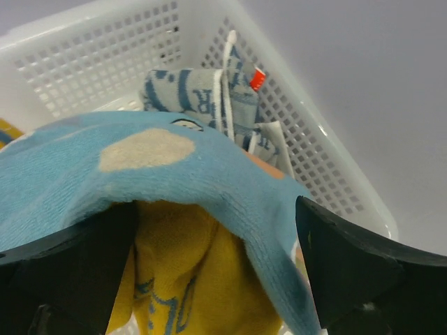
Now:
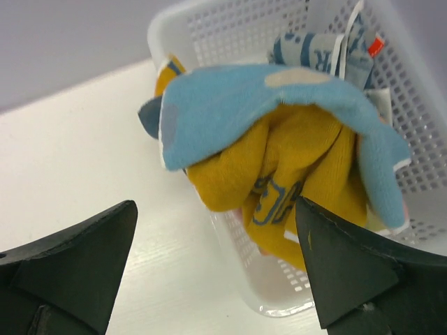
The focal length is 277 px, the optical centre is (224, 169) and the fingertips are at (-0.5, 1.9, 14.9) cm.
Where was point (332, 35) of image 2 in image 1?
[210, 72]
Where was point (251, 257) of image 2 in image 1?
out of view
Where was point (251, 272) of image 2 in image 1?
out of view
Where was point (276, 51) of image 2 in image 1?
[150, 93]
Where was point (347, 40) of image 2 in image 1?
[227, 75]
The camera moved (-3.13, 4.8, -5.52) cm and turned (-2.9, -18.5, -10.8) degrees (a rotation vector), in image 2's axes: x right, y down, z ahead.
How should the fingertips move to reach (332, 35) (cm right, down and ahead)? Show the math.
Same point in image 1: (210, 72)
Lens distortion: small
Corrected for the turn = (210, 72) rotated by (2.9, 18.5, 10.8) degrees = (323, 59)
Shift in y = 59 - 35 = 24 px
Pixels from centre = 59 - 169 = -110 px
Depth = (focal length × move down - pixels from centre × move ahead) / shift = (277 × 4.8 - (-110) × (-5.52)) / 24 = (1329.6 - 607.2) / 24 = 722.4 / 24 = 30.1 cm
Right of the camera ≈ 11.9 cm
Down from the camera ≈ -14.7 cm
Offset = (right, down, depth) - fingertips = (11.9, -14.7, 30.1) - (-0.5, 1.9, 14.9) = (12.4, -16.6, 15.2) cm
Between the fingers? no
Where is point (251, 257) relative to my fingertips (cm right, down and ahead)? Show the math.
Same point in image 1: out of view, so can't triangulate
Estimated depth ≈ 28.6 cm
Right of the camera = (x - centre x) × depth / focal length = (251 - 224) × 28.6 / 277 = 2.8 cm
Down from the camera = (y - centre y) × depth / focal length = (257 - 169) × 28.6 / 277 = 9.1 cm
Offset = (right, down, depth) - fingertips = (2.8, 9.1, 28.6) - (-0.5, 1.9, 14.9) = (3.3, 7.2, 13.7) cm
Between the fingers? no
